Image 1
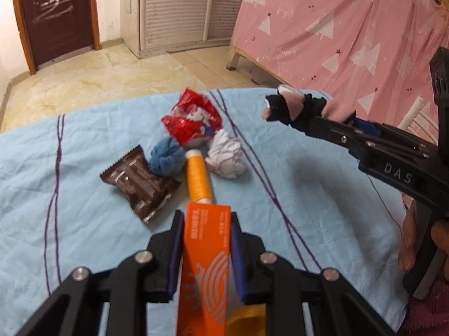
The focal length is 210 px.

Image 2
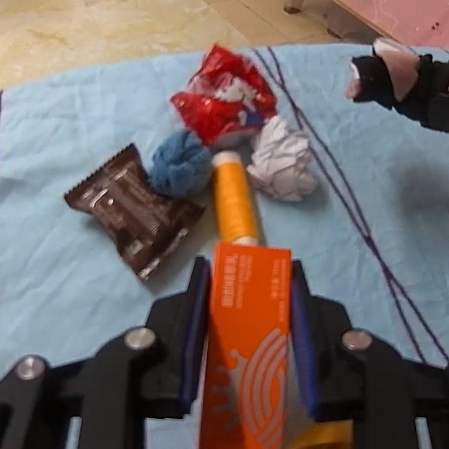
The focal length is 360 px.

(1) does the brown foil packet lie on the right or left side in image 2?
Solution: left
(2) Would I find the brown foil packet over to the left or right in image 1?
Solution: left
